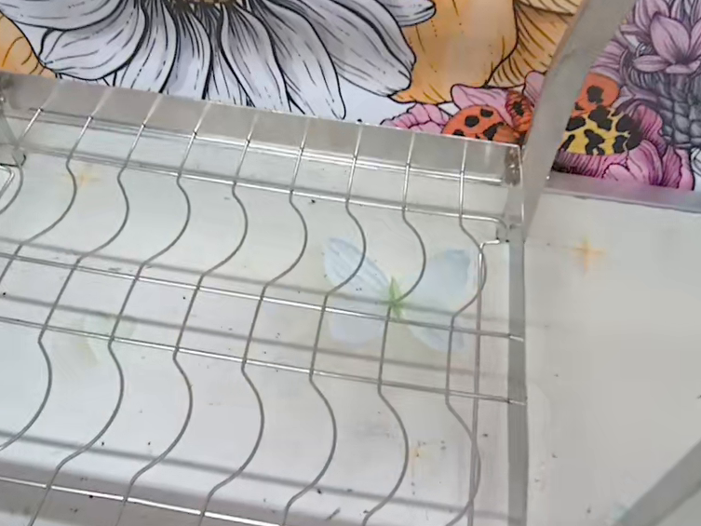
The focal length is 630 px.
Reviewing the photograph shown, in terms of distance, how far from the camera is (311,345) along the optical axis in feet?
1.292

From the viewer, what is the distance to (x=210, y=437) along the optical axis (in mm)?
357

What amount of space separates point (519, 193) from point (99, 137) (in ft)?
1.025

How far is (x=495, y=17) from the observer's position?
0.441m

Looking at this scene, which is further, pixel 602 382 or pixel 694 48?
pixel 694 48

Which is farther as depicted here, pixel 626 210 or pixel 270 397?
pixel 626 210

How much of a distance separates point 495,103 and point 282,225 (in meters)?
0.189

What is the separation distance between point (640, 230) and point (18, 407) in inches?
17.17

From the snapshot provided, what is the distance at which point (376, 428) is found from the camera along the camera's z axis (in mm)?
362

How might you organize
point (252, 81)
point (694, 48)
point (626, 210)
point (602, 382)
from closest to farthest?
point (602, 382), point (694, 48), point (626, 210), point (252, 81)

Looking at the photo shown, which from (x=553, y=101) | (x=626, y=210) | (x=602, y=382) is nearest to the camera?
(x=553, y=101)

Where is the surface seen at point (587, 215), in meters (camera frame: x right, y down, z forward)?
(0.180, -0.031, 0.473)

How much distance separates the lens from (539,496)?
1.116 feet

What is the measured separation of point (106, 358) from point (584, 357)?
30.1 cm

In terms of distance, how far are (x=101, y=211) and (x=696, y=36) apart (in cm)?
42.6

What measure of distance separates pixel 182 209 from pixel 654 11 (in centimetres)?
34.3

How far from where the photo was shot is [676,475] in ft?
0.464

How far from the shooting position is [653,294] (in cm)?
42.9

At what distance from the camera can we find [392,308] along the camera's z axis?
413 mm

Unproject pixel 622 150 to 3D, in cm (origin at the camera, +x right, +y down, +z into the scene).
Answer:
(21.9, -8.2, 50.5)

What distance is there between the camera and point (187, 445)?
35.4 centimetres

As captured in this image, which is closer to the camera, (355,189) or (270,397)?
(270,397)

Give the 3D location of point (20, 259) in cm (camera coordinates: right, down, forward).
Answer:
(-22.1, 0.0, 42.7)
